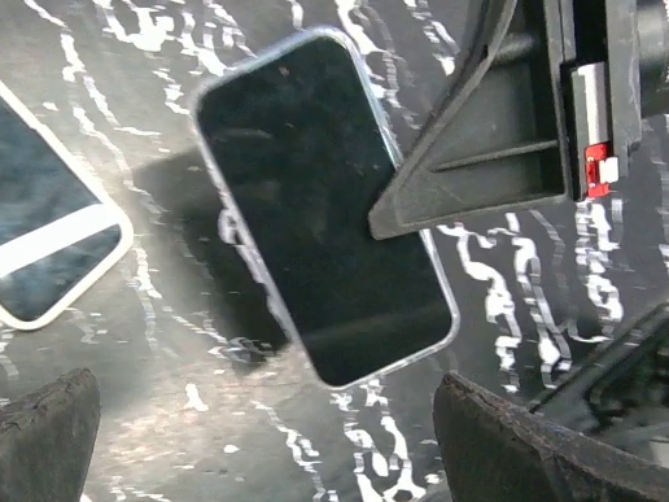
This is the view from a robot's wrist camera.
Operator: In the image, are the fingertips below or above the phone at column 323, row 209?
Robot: The fingertips appear below the phone at column 323, row 209 in the image.
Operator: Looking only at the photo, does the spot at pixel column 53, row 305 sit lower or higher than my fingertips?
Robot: In the photo, the spot at pixel column 53, row 305 appears higher than the fingertips.
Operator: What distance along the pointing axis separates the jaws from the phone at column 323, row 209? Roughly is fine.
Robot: The phone at column 323, row 209 is 11 centimeters ahead.
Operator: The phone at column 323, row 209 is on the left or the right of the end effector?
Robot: From what I can see, right.
